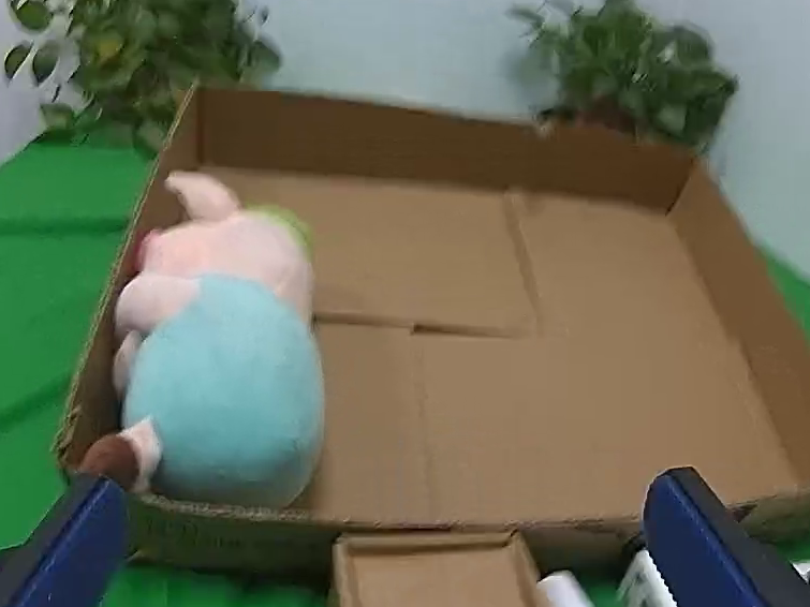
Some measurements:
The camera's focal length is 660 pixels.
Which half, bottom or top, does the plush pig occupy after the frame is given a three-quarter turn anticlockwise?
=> top
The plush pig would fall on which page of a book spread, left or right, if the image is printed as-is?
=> left
